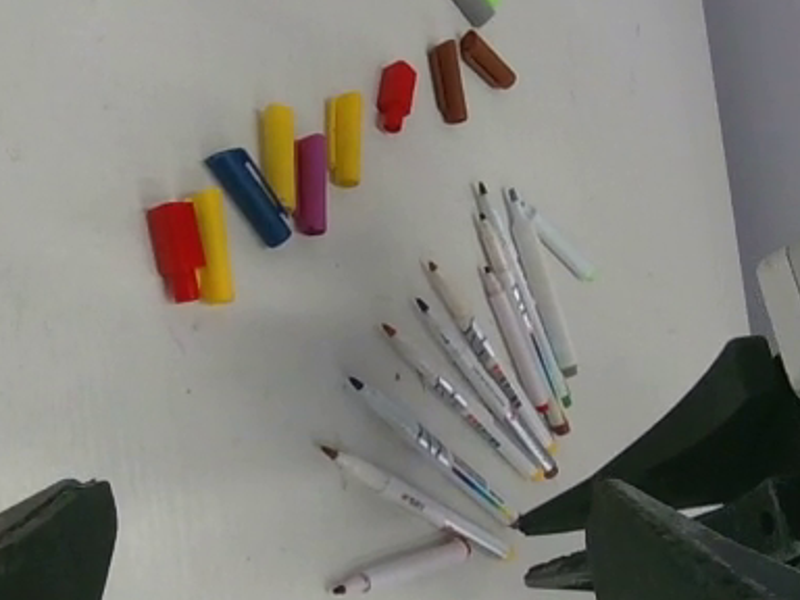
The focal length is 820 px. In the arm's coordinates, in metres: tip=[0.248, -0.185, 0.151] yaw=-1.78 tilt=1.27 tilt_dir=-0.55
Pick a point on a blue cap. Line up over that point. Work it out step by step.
Blue cap: at (230, 165)
Spot straight below the gripper: (17, 531)
Gap right in the image ≈ 0.060 m
Gap up in the image ≈ 0.137 m
Image right, in the arm's axes = (cos(yaw), sin(yaw)) = (cos(-1.78), sin(-1.78)) = (-0.208, -0.978)
Image up, in the arm's axes = (-sin(yaw), cos(yaw)) = (0.978, -0.208)
Move = gap right × image right + gap up × image up = 0.060 × (-0.208, -0.978) + 0.137 × (0.978, -0.208) = (0.122, -0.087) m
Target = tip + move = (0.248, -0.185) + (0.122, -0.087) = (0.370, -0.272) m
Distance to move = √(0.122² + (-0.087)²) = 0.150 m
Already lined up (within 0.02 m)? 0.150 ≥ 0.02, so no
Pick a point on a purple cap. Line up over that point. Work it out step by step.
Purple cap: at (313, 159)
Spot straight below the gripper: (17, 531)
Gap right in the image ≈ 0.101 m
Gap up in the image ≈ 0.156 m
Image right, in the arm's axes = (cos(yaw), sin(yaw)) = (cos(-1.78), sin(-1.78)) = (-0.208, -0.978)
Image up, in the arm's axes = (-sin(yaw), cos(yaw)) = (0.978, -0.208)
Move = gap right × image right + gap up × image up = 0.101 × (-0.208, -0.978) + 0.156 × (0.978, -0.208) = (0.132, -0.131) m
Target = tip + move = (0.248, -0.185) + (0.132, -0.131) = (0.380, -0.316) m
Distance to move = √(0.132² + (-0.131)²) = 0.186 m
Already lined up (within 0.02 m)? 0.186 ≥ 0.02, so no
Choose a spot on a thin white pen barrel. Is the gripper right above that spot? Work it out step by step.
Thin white pen barrel: at (401, 567)
Spot straight below the gripper: (17, 531)
Gap right in the image ≈ 0.171 m
Gap up in the image ≈ -0.005 m
Image right, in the arm's axes = (cos(yaw), sin(yaw)) = (cos(-1.78), sin(-1.78)) = (-0.208, -0.978)
Image up, in the arm's axes = (-sin(yaw), cos(yaw)) = (0.978, -0.208)
Move = gap right × image right + gap up × image up = 0.171 × (-0.208, -0.978) + (-0.005) × (0.978, -0.208) = (-0.040, -0.166) m
Target = tip + move = (0.248, -0.185) + (-0.040, -0.166) = (0.208, -0.351) m
Distance to move = √((-0.040)² + (-0.166)²) = 0.171 m
Lined up (within 0.02 m)? 0.171 ≥ 0.02, so no
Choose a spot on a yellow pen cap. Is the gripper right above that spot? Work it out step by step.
Yellow pen cap: at (215, 276)
Spot straight below the gripper: (17, 531)
Gap right in the image ≈ 0.056 m
Gap up in the image ≈ 0.093 m
Image right, in the arm's axes = (cos(yaw), sin(yaw)) = (cos(-1.78), sin(-1.78)) = (-0.208, -0.978)
Image up, in the arm's axes = (-sin(yaw), cos(yaw)) = (0.978, -0.208)
Move = gap right × image right + gap up × image up = 0.056 × (-0.208, -0.978) + 0.093 × (0.978, -0.208) = (0.079, -0.074) m
Target = tip + move = (0.248, -0.185) + (0.079, -0.074) = (0.327, -0.259) m
Distance to move = √(0.079² + (-0.074)²) = 0.108 m
Lined up (within 0.02 m)? 0.108 ≥ 0.02, so no
